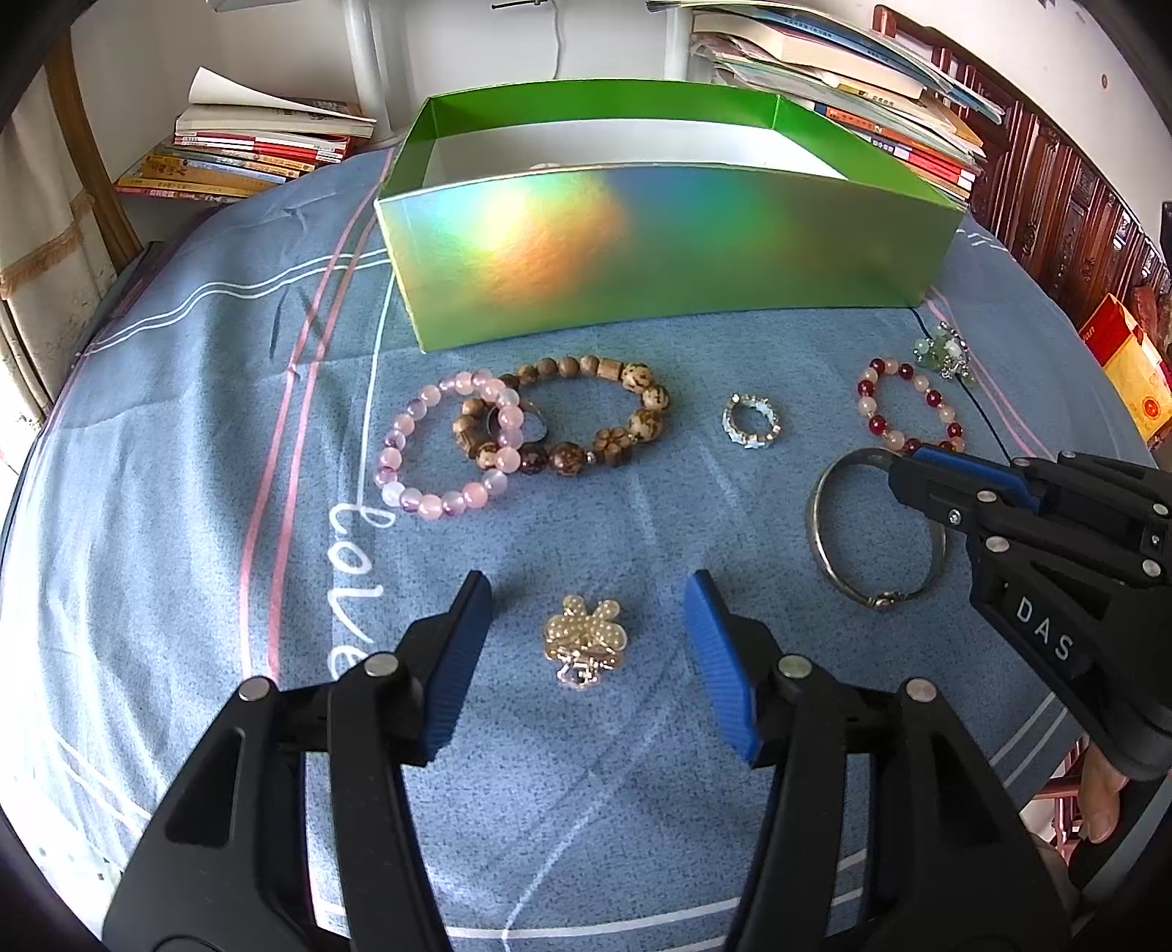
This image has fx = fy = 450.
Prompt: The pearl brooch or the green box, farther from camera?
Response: The green box

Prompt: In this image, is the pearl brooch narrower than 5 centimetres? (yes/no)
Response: Yes

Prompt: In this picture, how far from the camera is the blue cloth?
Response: Approximately 15.4 centimetres

